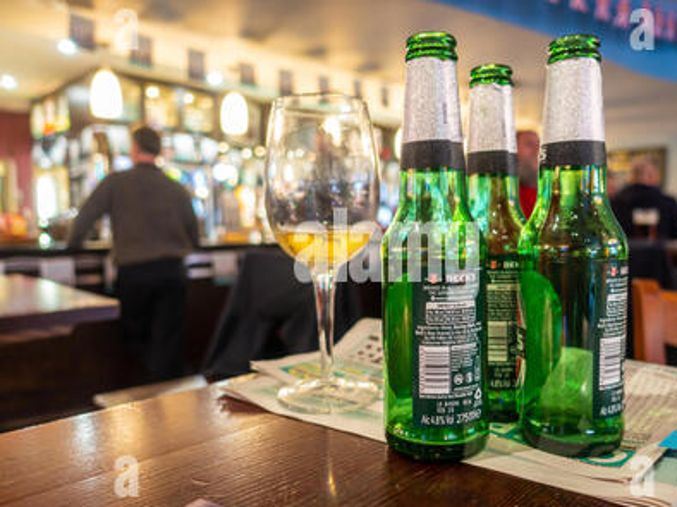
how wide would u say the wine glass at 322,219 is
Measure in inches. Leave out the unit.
2.5
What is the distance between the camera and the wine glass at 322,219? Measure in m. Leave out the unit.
0.505
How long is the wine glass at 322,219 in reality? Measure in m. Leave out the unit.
0.195
